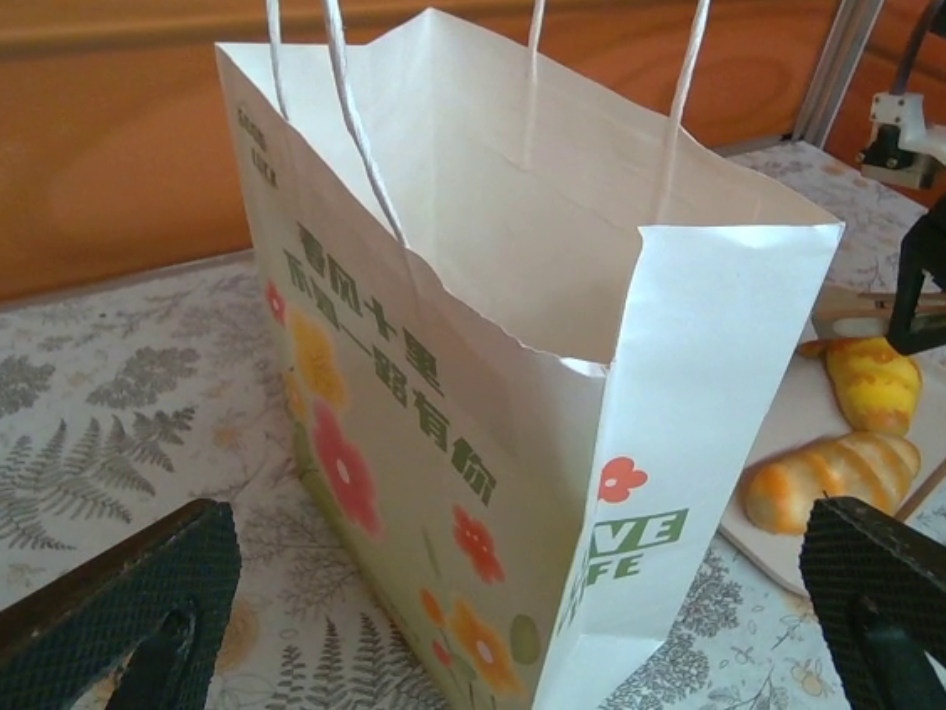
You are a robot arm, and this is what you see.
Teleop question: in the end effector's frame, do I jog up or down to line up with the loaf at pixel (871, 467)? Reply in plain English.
To aim directly at the loaf at pixel (871, 467), the end effector must shift, in its own frame, down.
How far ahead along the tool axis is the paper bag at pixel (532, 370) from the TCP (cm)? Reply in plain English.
In the pointing direction, the distance still to close between the jaws and the paper bag at pixel (532, 370) is 4.8 centimetres.
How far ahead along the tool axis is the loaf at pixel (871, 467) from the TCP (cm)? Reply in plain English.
In the pointing direction, the distance still to close between the jaws and the loaf at pixel (871, 467) is 24.8 centimetres.
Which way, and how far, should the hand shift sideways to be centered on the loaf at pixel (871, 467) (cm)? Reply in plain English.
The side-to-side move that centers the gripper on the loaf at pixel (871, 467) is 22.0 centimetres right.
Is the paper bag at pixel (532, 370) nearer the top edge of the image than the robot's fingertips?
Yes.
